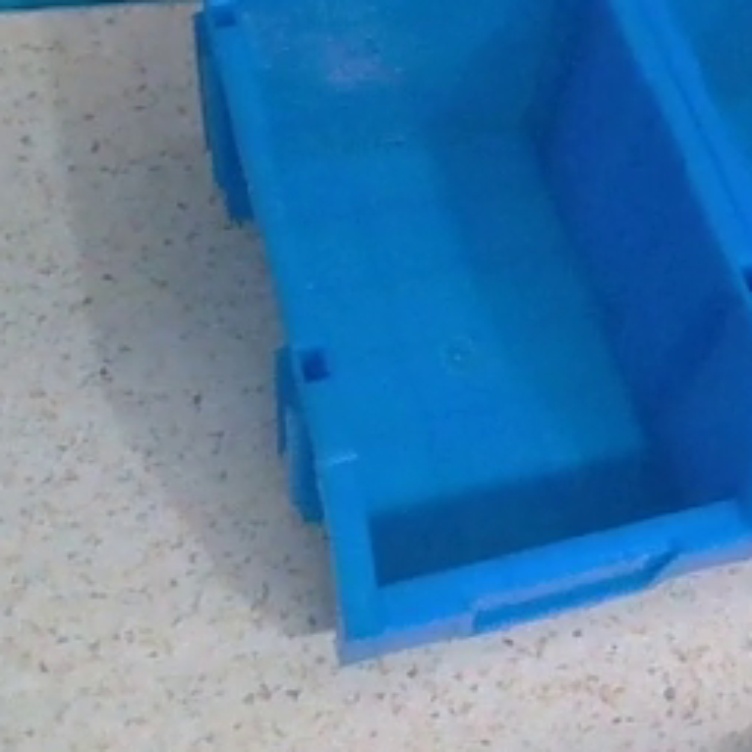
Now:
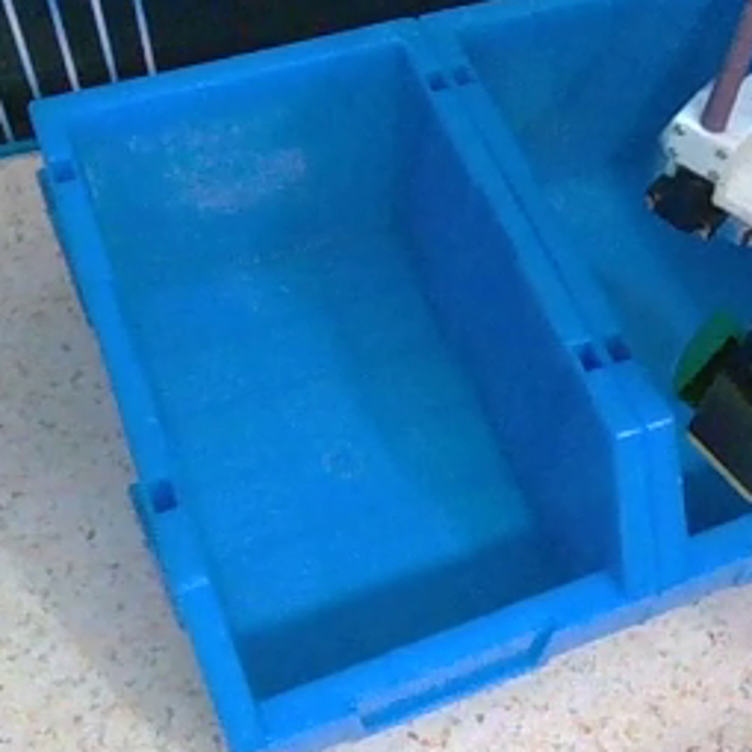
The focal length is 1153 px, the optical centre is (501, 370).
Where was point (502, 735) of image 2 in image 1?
[598, 653]
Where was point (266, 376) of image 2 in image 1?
[386, 260]
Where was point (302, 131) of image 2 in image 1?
[459, 10]
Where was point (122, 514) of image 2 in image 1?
[232, 382]
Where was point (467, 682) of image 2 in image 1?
[577, 595]
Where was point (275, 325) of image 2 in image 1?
[399, 210]
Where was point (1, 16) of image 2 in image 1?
out of view
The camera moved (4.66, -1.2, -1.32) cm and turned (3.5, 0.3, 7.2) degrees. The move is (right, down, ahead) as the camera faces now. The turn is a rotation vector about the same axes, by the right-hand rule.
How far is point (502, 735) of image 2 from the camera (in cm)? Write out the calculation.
Match in image 1: (598, 653)
Lens distortion: small
With the camera's turn undone = (598, 653) rotated by (-3.5, -0.3, -7.2) degrees = (633, 714)
Disparity in x = 633 - 502 = 131 px
Pixels from centre = 633 - 501 = 132 px
Depth = (focal length × move right - pixels from centre × move ahead) / disparity = (1153 × 4.66 - 132 × (-1.32)) / 131 = (5372.98 - (-174.24)) / 131 = 5547.22 / 131 = 42.3 cm
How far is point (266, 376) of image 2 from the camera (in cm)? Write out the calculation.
Match in image 1: (386, 260)
Lens distortion: small
With the camera's turn undone = (386, 260) rotated by (-3.5, -0.3, -7.2) degrees = (372, 346)
Disparity in x = 372 - 266 = 106 px
Pixels from centre = 372 - 501 = -129 px
Depth = (focal length × move right - pixels from centre × move ahead) / disparity = (1153 × 4.66 - (-129) × (-1.32)) / 106 = (5372.98 - 170.28) / 106 = 5202.7 / 106 = 49.1 cm
